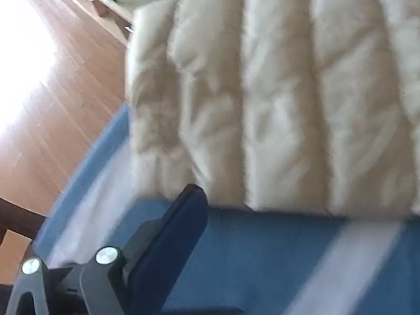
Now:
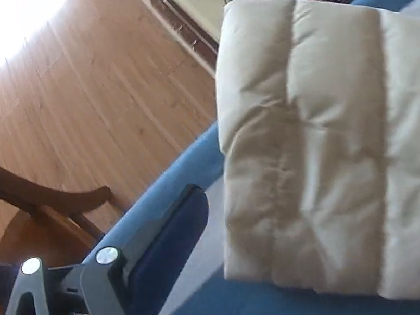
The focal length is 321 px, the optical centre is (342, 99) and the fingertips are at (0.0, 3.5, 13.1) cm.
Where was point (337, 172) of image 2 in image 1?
[203, 106]
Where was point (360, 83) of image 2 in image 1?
[218, 39]
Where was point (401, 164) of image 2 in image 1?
[255, 94]
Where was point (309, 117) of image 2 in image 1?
[181, 70]
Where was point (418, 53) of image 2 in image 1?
[268, 9]
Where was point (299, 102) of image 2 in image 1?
[175, 61]
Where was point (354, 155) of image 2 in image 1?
[215, 92]
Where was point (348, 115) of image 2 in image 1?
[208, 63]
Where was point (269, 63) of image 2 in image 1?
[156, 40]
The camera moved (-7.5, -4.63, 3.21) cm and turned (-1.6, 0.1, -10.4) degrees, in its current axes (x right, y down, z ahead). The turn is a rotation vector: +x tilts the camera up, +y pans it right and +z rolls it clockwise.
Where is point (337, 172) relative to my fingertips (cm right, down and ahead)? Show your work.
Match in image 1: (203, 106)
Lens distortion: too large to triangulate
Estimated depth ≈ 13.4 cm
Right of the camera = (x − centre x) × depth / focal length = (337 − 342) × 13.4 / 321 = -0.2 cm
Down from the camera = (y − centre y) × depth / focal length = (172 − 99) × 13.4 / 321 = 3.0 cm
Offset = (right, down, depth) − fingertips = (-0.2, 3.0, 13.4) − (0.0, 3.5, 13.1) = (-0.2, -0.5, 0.3) cm
If I closed now, would that point be between the fingertips? yes
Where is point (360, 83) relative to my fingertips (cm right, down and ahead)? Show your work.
Match in image 1: (218, 39)
Lens distortion: too large to triangulate
Estimated depth ≈ 14.9 cm
Right of the camera = (x − centre x) × depth / focal length = (360 − 342) × 14.9 / 321 = 0.8 cm
Down from the camera = (y − centre y) × depth / focal length = (83 − 99) × 14.9 / 321 = -0.7 cm
Offset = (right, down, depth) − fingertips = (0.8, -0.7, 14.9) − (0.0, 3.5, 13.1) = (0.8, -4.2, 1.8) cm
If I closed now, would that point be between the fingertips? no
